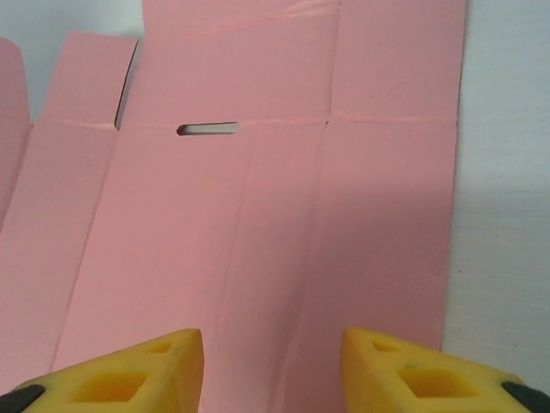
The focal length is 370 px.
Let me know the depth of the sheet @ x=257, y=215. Reply in plain English.
=> The camera sees the sheet @ x=257, y=215 at a depth of 11.3 centimetres.
Distance of the sheet @ x=257, y=215 relative to the spot at pixel x=411, y=378? Reply in plain English.
=> The distance separating the spot at pixel x=411, y=378 and the sheet @ x=257, y=215 is roughly 6.1 centimetres.
What's the as-the-crow-flies distance from the spot at pixel x=12, y=286 to the spot at pixel x=401, y=364? Reply in plain English.
=> Going straight from the spot at pixel x=12, y=286 to the spot at pixel x=401, y=364 covers 16.3 centimetres.
is the spot at pixel x=12, y=286 further away than 10 centimetres from cam
Return a boolean.
=> true
How do the spot at pixel x=409, y=83 and the spot at pixel x=118, y=150 compare, which is closer to the camera? Reply in plain English.
=> The spot at pixel x=409, y=83 and the spot at pixel x=118, y=150 differ in depth, and the closer of them is the spot at pixel x=409, y=83.
Give the depth of the spot at pixel x=411, y=378 relative to the camera. Reply in plain English.
=> The camera sees the spot at pixel x=411, y=378 at a depth of 6.9 centimetres.
What's the camera's distance to the spot at pixel x=293, y=373? Reply in plain English.
=> Measured from the camera, the spot at pixel x=293, y=373 is 9.7 centimetres away.
